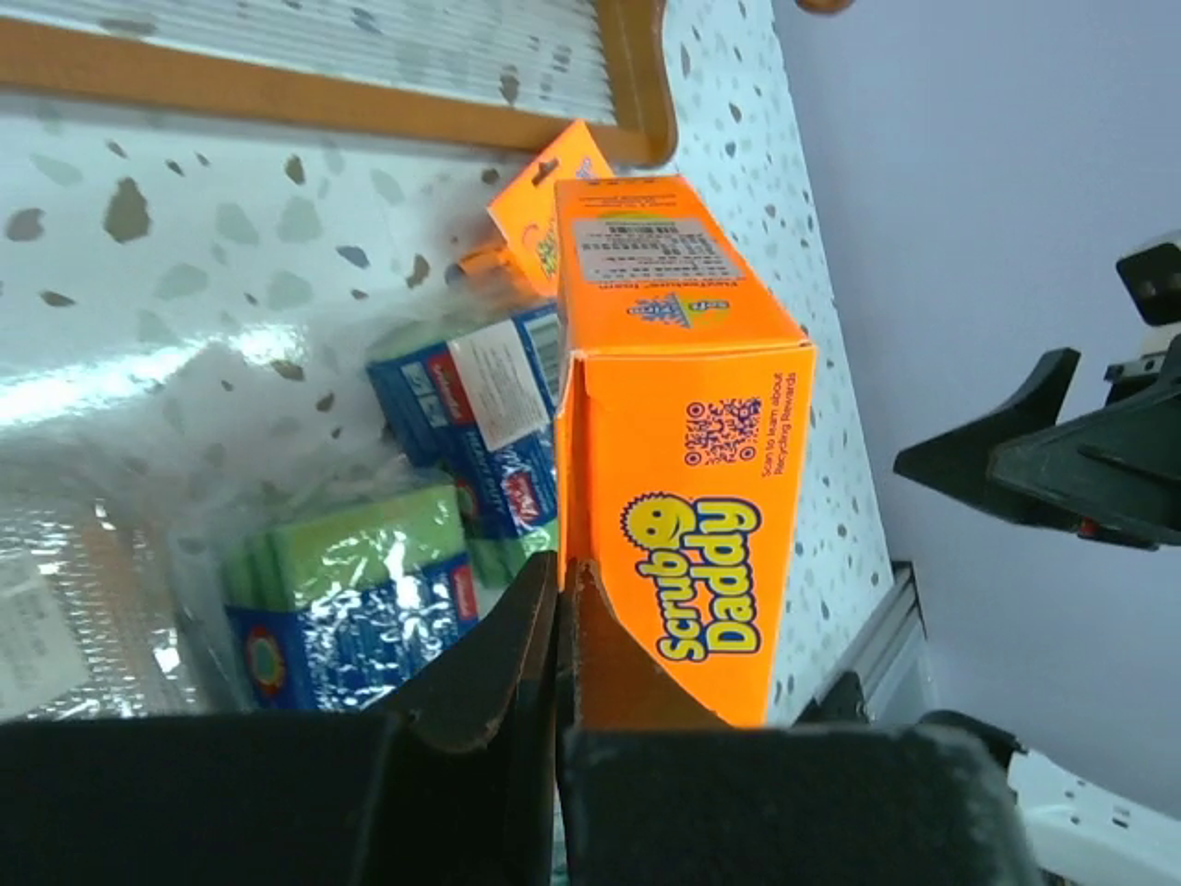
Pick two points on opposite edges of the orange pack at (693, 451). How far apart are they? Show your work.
Physical size ~ 4.5 cm
Edges: (558, 451), (803, 451)
Apparent size = 803 - 558 = 245 px
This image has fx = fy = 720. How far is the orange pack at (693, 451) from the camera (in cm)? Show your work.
Depth = focal length * physical size / apparent size = 720 * 4.5 / 245 = 13.2 cm
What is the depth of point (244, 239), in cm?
29.5
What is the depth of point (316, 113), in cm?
30.6
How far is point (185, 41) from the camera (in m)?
0.283
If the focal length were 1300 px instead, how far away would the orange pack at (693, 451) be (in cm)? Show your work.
Depth = focal length * physical size / apparent size = 1300 * 4.5 / 245 = 23.9 cm
